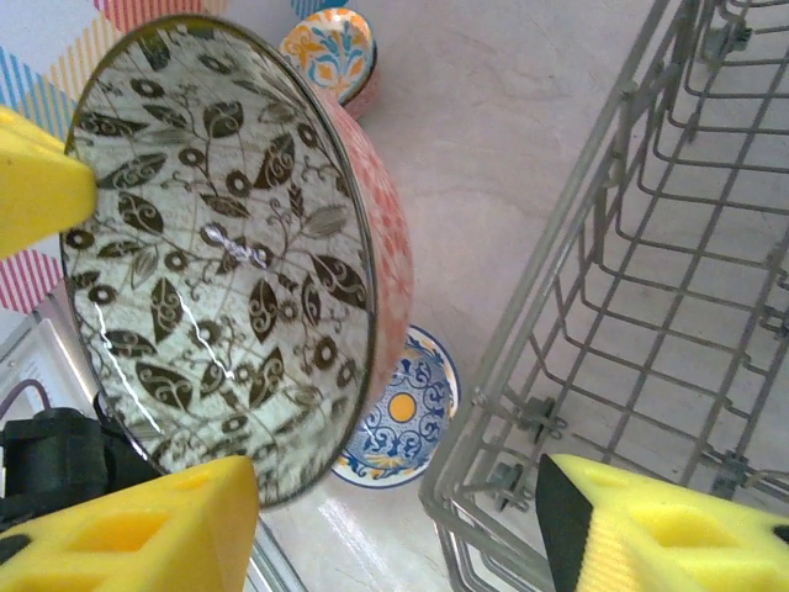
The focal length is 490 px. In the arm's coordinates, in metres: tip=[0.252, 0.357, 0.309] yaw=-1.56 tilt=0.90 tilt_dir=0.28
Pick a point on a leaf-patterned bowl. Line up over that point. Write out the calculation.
Leaf-patterned bowl: pixel (226, 274)
Spot straight below the gripper: (522, 494)
Error right in the image ≈ -0.071 m
Error up in the image ≈ 0.069 m
Image right, in the arm's axes = (cos(yaw), sin(yaw)) = (cos(-1.56), sin(-1.56)) = (0.011, -1.000)
Image up, in the arm's axes = (-sin(yaw), cos(yaw)) = (1.000, 0.011)
Move = error right × image right + error up × image up = -0.071 × (0.011, -1.000) + 0.069 × (1.000, 0.011) = (0.068, 0.072) m
New position = tip + move = (0.252, 0.357) + (0.068, 0.072) = (0.320, 0.429) m
Length of the move = √(0.068² + 0.072²) = 0.099 m
Lined up already (within 0.02 m)? 0.099 ≥ 0.02, so no
